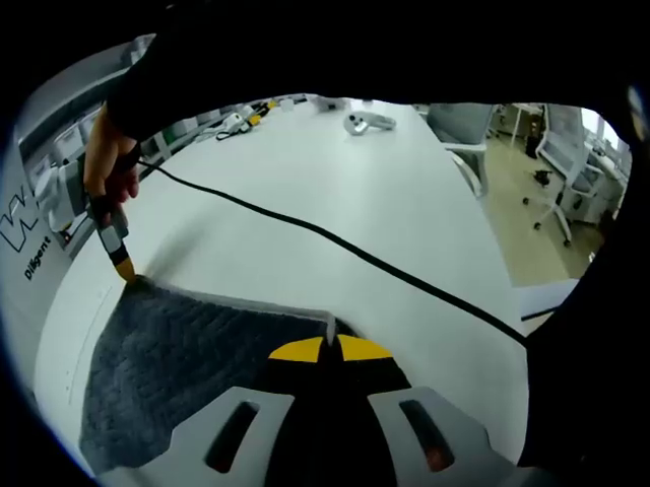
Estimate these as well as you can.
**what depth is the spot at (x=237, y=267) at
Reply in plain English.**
The estimated depth of the spot at (x=237, y=267) from the camera is 23.2 centimetres.

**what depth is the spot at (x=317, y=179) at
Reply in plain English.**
The estimated depth of the spot at (x=317, y=179) from the camera is 34.5 centimetres.

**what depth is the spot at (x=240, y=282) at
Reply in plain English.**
The estimated depth of the spot at (x=240, y=282) from the camera is 21.6 centimetres.

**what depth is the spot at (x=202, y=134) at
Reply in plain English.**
The estimated depth of the spot at (x=202, y=134) from the camera is 92.7 centimetres.

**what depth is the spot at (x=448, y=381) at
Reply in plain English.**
The estimated depth of the spot at (x=448, y=381) from the camera is 11.8 centimetres.

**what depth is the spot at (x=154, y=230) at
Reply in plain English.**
The estimated depth of the spot at (x=154, y=230) from the camera is 33.7 centimetres.

